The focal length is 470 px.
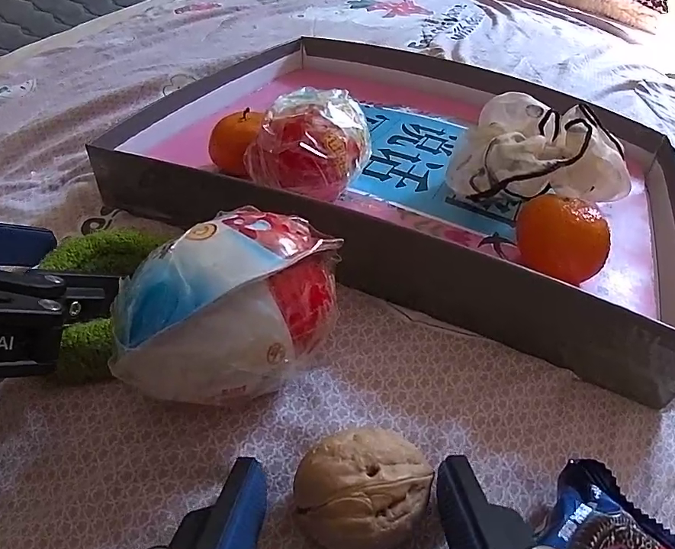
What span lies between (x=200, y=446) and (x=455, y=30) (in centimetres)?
52.4

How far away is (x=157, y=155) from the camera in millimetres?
263

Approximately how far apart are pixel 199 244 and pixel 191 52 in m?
0.39

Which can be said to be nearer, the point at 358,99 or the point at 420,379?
the point at 420,379

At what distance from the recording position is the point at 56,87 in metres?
0.38

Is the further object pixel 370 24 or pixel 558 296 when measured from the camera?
pixel 370 24

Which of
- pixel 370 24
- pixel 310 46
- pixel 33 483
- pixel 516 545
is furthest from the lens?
pixel 370 24

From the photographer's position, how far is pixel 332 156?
18.7 cm

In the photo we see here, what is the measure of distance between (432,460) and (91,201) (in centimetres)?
22.2

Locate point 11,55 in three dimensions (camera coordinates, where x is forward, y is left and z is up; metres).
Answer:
(0.535, 0.495, 0.360)

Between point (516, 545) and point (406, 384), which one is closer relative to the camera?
point (516, 545)

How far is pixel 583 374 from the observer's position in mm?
154

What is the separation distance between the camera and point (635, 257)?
0.20 meters

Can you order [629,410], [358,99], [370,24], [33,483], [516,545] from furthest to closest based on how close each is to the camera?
[370,24] > [358,99] > [629,410] > [33,483] > [516,545]

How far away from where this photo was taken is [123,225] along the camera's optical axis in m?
0.22

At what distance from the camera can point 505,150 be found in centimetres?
17.3

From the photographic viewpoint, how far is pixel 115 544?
0.343 ft

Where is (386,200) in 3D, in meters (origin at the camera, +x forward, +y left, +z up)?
(0.224, -0.023, 0.036)

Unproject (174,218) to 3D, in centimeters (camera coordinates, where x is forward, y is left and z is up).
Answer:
(21.4, 7.8, 2.8)

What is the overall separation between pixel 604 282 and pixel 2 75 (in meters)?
0.62

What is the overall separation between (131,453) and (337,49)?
0.34 m

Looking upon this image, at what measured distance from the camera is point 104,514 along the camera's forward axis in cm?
11.1

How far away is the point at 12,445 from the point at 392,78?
0.34m
